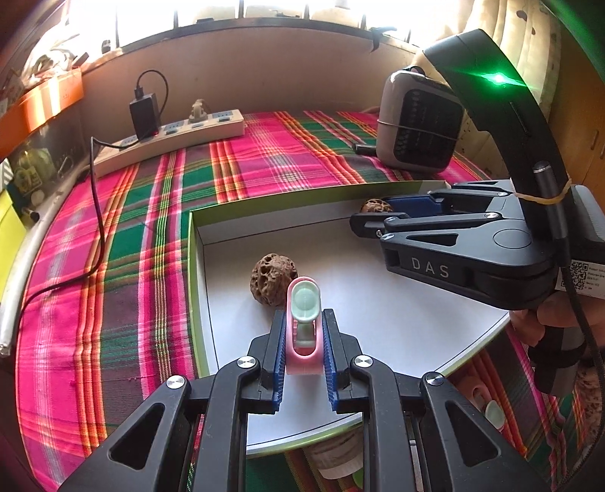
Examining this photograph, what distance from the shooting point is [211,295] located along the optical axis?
141 mm

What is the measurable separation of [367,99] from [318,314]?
0.57m

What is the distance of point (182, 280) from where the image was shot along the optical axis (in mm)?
149

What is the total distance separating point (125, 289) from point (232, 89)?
1.482ft

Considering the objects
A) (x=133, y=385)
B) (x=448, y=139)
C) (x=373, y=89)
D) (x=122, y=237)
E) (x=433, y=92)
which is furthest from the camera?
(x=373, y=89)

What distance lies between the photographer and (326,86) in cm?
44.4

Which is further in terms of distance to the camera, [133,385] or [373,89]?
[373,89]

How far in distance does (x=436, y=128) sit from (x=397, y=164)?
72 mm

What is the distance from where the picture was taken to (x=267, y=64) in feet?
1.25

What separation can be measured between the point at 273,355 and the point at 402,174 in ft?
0.89

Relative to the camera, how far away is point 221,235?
16.7cm

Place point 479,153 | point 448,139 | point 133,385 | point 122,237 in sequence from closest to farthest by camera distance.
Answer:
point 133,385, point 122,237, point 448,139, point 479,153

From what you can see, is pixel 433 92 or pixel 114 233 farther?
pixel 433 92

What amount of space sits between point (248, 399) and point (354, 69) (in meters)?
0.61

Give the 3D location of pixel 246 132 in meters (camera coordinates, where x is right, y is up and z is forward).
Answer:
(-0.087, 0.179, 0.330)

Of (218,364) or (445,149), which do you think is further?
(445,149)

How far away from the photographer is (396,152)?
0.823 ft

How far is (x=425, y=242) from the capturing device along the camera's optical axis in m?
0.09

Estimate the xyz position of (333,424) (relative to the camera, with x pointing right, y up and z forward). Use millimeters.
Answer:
(16, -93, 95)

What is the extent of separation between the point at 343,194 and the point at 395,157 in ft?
0.43

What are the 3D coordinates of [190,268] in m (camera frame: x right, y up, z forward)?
(-0.060, -0.012, 0.114)

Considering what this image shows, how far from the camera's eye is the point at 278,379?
2.77 inches

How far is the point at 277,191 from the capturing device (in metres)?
0.22
